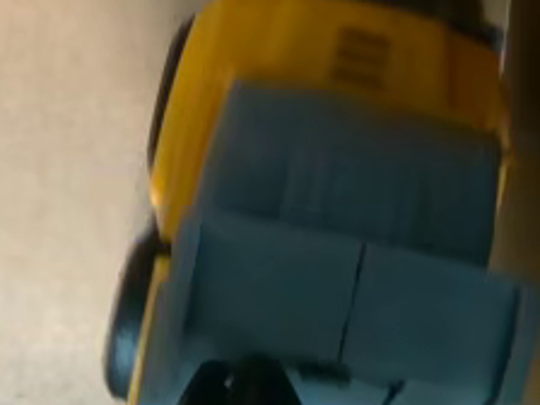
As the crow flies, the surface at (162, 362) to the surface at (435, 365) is 1.3 inches.
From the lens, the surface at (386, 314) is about 3.9 inches away.
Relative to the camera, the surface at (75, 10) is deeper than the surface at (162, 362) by 2.6 inches.
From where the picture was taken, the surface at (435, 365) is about 3.9 inches away.
